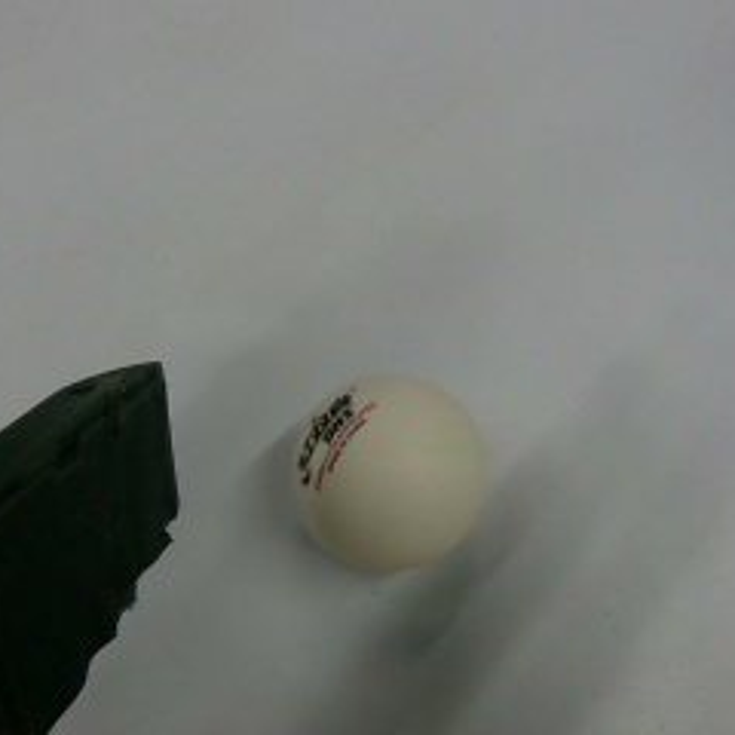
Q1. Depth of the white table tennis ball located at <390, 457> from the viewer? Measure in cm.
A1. 12.1 cm

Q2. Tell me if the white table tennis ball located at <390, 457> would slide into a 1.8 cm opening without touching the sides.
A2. no

